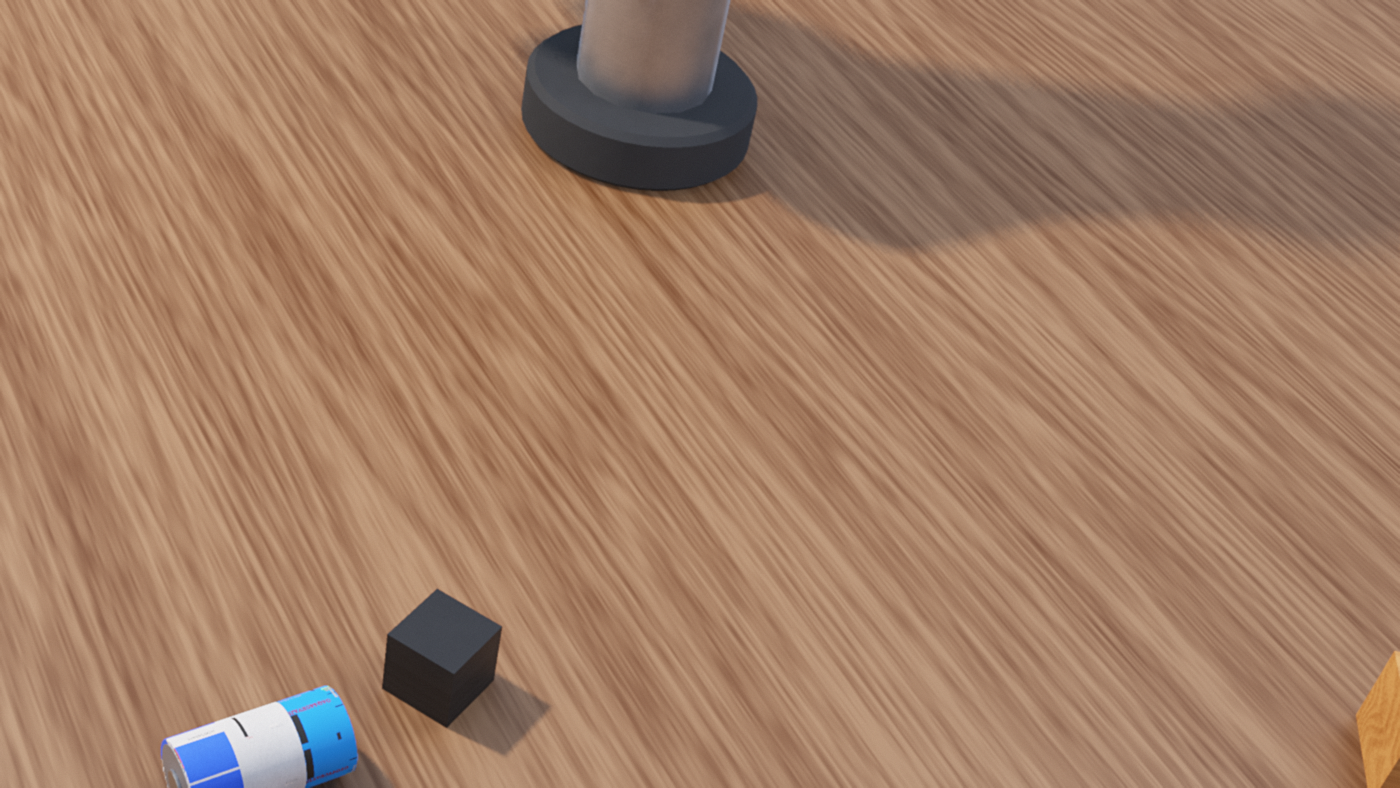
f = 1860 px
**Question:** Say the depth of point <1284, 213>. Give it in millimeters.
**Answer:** Around 1124 millimetres.

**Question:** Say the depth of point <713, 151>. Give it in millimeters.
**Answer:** Around 1018 millimetres.

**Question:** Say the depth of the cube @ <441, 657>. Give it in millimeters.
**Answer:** Around 699 millimetres.

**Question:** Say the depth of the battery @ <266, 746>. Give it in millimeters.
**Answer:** Around 654 millimetres.

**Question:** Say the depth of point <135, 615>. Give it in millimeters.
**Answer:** Around 729 millimetres.

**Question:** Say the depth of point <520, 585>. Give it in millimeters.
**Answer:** Around 778 millimetres.

